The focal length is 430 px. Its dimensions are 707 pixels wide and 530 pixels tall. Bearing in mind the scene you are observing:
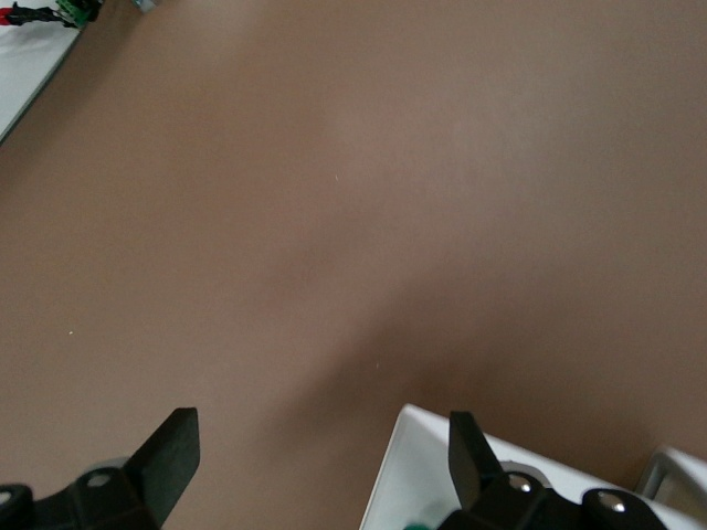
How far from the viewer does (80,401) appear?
45.9 centimetres

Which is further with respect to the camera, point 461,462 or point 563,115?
point 563,115

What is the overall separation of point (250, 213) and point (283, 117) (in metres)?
0.092

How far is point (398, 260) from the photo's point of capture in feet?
1.204

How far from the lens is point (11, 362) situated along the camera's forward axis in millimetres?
477

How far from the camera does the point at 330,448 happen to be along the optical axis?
0.395 m

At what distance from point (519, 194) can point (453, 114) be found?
8.5cm

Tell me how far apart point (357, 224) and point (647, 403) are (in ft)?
0.890

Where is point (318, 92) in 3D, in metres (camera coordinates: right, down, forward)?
(-0.033, -0.152, 0.372)

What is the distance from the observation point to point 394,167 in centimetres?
36.1

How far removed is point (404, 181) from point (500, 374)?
180mm

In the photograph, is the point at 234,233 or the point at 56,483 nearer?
the point at 234,233

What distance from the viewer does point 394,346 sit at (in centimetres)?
37.3

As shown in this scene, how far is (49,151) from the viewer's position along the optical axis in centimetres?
44.3

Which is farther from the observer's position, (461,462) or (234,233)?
(234,233)

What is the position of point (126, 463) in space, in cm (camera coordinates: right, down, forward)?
(-6.3, 5.4, 11.5)

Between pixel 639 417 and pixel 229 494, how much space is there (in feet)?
1.235

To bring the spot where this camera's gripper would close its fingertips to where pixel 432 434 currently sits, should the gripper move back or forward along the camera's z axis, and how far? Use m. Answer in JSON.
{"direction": "forward", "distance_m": 0.124}

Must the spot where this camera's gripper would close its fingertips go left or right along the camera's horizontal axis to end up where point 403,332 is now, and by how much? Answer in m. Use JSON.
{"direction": "right", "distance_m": 0.052}

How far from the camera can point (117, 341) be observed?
441 millimetres

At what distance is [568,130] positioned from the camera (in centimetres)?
32.8

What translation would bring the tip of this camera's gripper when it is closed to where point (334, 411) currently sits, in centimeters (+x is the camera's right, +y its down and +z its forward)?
(-0.9, 7.3, 22.7)

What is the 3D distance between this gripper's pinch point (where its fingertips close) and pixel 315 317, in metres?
0.226

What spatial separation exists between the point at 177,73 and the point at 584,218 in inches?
15.08

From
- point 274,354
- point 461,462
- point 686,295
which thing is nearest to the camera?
point 461,462

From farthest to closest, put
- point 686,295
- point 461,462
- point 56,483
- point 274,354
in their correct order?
point 56,483, point 274,354, point 686,295, point 461,462

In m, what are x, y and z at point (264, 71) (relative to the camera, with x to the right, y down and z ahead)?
(-0.082, -0.175, 0.381)
